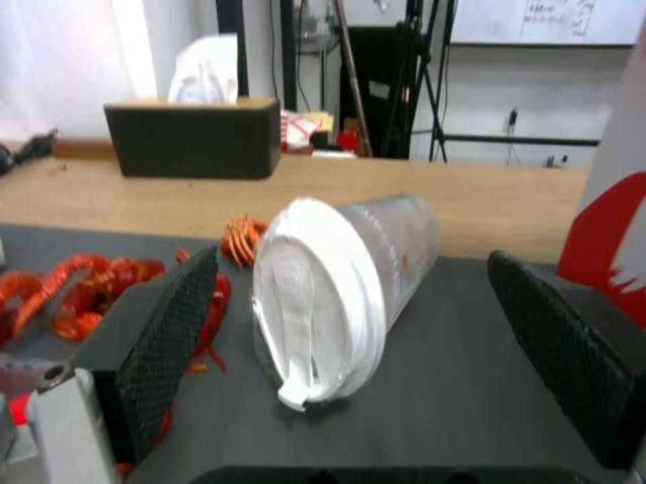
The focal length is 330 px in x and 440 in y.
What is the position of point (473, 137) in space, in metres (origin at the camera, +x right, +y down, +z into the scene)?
(1.094, -0.573, 2.382)

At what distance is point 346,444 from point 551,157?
2790mm

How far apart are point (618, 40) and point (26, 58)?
2.764 m

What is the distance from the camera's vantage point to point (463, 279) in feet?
1.098

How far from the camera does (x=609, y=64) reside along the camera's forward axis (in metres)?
2.138

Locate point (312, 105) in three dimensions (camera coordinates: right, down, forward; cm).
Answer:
(-6.0, -51.7, 165.4)

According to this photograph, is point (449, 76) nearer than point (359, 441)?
No

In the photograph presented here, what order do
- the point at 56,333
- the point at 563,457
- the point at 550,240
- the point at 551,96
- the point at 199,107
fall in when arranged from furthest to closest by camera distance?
the point at 551,96 > the point at 199,107 > the point at 550,240 > the point at 56,333 > the point at 563,457

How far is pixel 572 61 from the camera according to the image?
7.050 ft

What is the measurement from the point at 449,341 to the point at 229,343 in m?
0.186

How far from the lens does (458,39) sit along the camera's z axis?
6.610ft

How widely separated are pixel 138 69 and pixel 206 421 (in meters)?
0.502

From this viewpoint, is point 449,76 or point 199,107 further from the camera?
point 449,76

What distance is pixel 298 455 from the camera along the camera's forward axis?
0.667ft

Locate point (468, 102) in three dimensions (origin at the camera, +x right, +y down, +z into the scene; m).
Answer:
(1.026, -0.746, 2.318)

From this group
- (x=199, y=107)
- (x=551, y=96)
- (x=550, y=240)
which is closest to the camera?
(x=550, y=240)

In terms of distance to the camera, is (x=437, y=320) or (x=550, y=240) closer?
(x=437, y=320)

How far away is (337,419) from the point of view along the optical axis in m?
0.219

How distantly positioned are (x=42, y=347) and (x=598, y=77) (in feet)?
9.724

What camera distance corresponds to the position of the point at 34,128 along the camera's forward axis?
599 millimetres

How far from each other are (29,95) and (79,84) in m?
0.124

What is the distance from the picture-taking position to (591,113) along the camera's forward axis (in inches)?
89.29

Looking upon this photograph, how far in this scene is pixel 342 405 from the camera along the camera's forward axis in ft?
0.750
